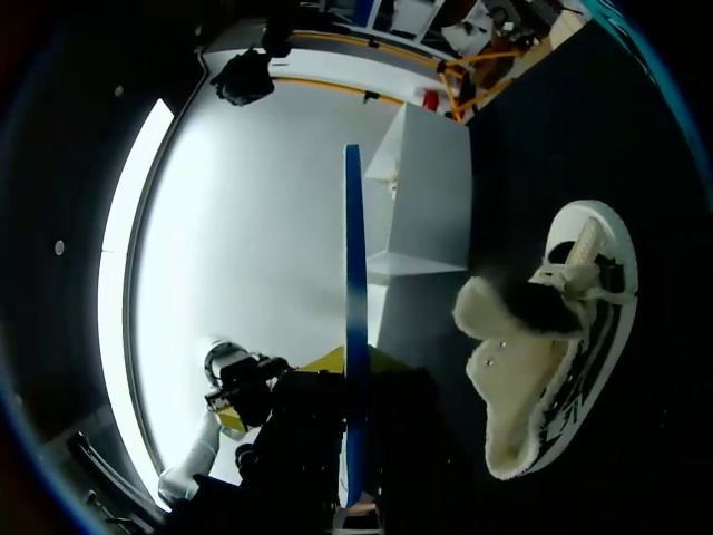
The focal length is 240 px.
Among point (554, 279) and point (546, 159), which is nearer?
point (554, 279)

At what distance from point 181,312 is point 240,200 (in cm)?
93.8

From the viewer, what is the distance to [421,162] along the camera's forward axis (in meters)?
0.345

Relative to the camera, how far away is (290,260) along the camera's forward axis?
1522mm

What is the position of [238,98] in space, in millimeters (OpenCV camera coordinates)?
(-688, -960, 989)

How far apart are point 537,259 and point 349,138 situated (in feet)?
5.655

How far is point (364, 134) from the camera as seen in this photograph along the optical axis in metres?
1.648

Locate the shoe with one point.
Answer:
(547,357)

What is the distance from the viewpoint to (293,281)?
1.522 m

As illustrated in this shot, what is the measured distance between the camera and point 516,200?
0.254 meters

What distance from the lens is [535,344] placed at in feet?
0.430

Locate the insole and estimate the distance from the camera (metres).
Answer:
(353, 323), 0.088 metres

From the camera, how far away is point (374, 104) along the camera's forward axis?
1678mm

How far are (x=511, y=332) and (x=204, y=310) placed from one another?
1749 mm

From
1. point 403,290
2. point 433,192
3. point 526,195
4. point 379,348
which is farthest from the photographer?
point 379,348

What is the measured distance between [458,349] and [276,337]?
1408mm

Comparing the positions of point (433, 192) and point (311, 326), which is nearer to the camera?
point (433, 192)

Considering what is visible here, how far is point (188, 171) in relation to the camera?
136.6 centimetres

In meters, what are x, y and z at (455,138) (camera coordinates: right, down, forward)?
(0.180, -0.232, 0.365)
